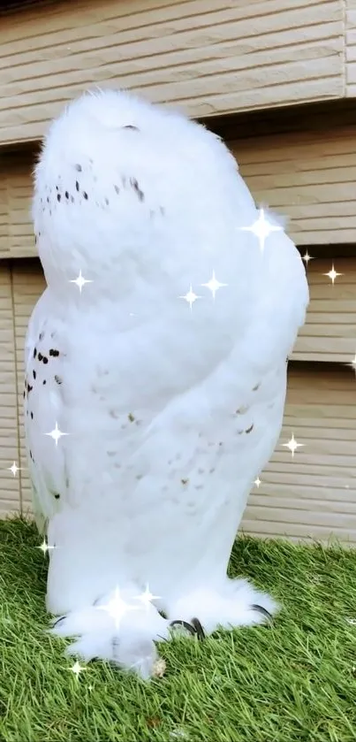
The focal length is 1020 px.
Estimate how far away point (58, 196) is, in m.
0.930
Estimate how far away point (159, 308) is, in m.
0.913
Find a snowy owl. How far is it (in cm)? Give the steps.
Pixel: (152, 373)
Edges: (147, 674), (152, 108)
Apparent span = sqrt((152 - 147)^2 + (674 - 108)^2) = 566 px
Real span ≈ 52.0 cm
Distance from the camera = focal length * real span / apparent span = 1020 * 52.0 / 566 = 93.7 cm
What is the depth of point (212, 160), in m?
0.942
